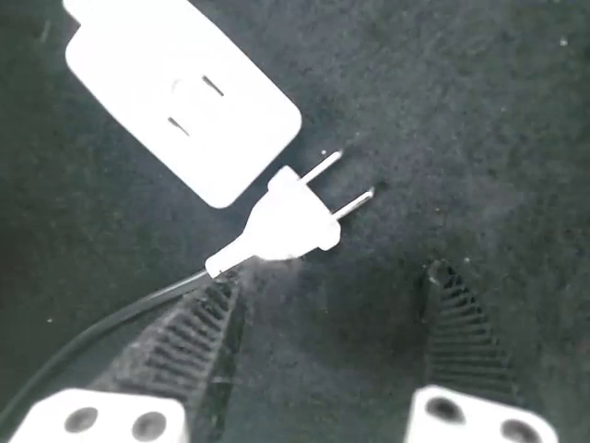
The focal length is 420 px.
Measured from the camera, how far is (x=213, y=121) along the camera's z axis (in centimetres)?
11.4

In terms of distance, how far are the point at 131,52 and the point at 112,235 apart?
2.09 inches

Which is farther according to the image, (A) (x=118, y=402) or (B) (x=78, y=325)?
(B) (x=78, y=325)

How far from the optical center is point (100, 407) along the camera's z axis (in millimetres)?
74

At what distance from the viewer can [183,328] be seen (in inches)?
3.83

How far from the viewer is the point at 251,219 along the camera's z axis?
12.1 cm

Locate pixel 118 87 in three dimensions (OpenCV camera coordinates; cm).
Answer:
(-4.6, -3.4, 11.2)

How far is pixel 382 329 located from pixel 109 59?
10.9 cm

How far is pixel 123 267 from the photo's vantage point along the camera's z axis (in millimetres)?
130

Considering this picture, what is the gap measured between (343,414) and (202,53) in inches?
4.75

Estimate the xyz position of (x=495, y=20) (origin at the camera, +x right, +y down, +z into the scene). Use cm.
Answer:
(4.9, -4.6, 10.0)

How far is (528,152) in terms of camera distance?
110 mm

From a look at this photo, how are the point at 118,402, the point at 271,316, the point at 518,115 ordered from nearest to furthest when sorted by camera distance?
1. the point at 118,402
2. the point at 518,115
3. the point at 271,316

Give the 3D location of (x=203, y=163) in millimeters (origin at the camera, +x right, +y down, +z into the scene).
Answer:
(-24, -14, 117)

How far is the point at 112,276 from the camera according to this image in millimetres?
131

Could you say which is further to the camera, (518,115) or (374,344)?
(374,344)

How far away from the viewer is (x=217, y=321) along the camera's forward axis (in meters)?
0.101

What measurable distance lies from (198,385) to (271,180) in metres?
0.057

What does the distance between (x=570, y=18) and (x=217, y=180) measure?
9.7 cm

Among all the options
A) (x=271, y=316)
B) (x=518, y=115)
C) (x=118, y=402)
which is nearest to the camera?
(x=118, y=402)

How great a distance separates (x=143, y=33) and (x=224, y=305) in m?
0.072

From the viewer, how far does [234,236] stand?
0.406ft
